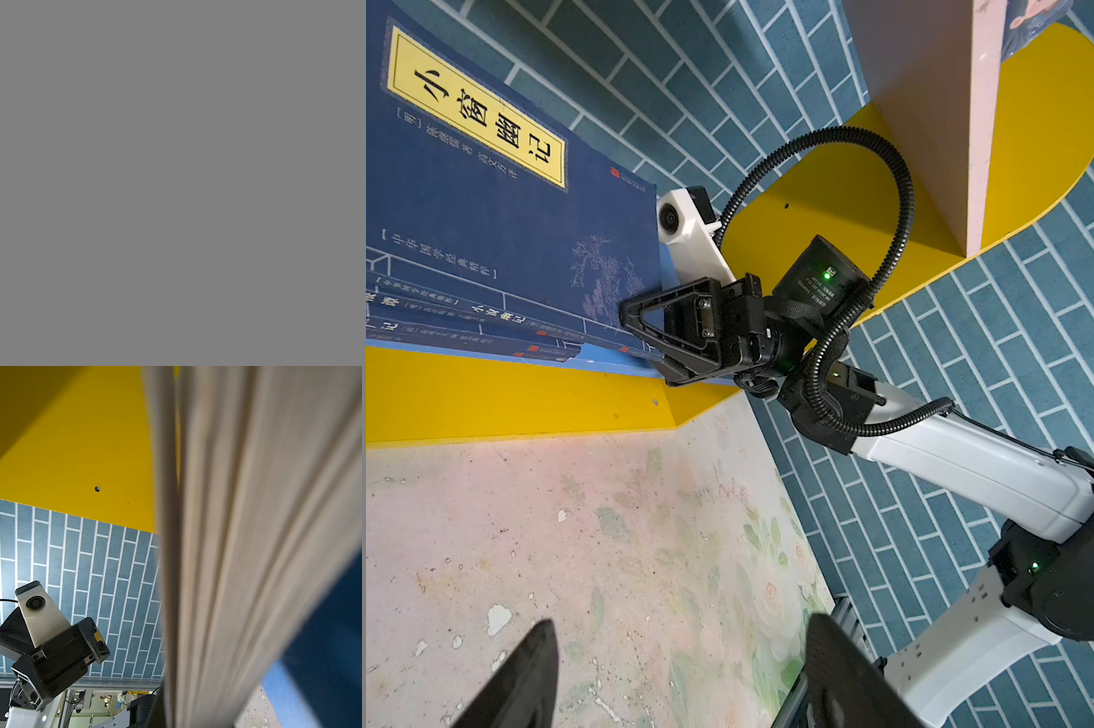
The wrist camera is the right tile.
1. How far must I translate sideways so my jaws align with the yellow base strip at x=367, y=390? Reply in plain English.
The side offset from the fingertips to the yellow base strip at x=367, y=390 works out to 23.0 cm to the left.
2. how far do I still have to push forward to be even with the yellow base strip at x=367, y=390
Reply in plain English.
Ignoring sideways offset, the yellow base strip at x=367, y=390 is ahead of the fingertips along the gripper's axis by 21.6 cm.
